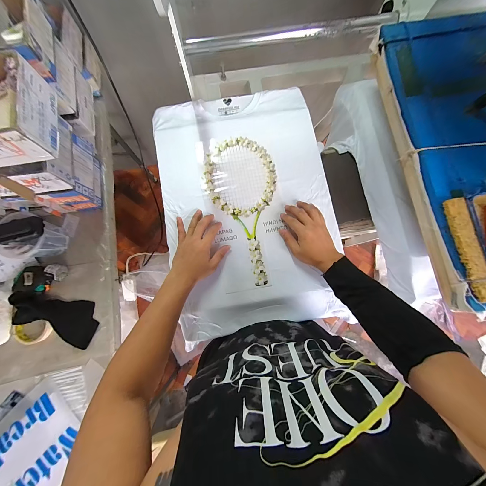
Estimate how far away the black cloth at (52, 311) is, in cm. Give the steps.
Edges: (8, 299), (97, 329)
Real span ≈ 25.2 cm
Span in the image = √((97 − 8)² + (329 − 299)²) = 94 px
Focal length ≈ 210 px
Distance from the camera = focal length × real span / span in the image = 210 × 25.2 / 94 = 56.3 cm
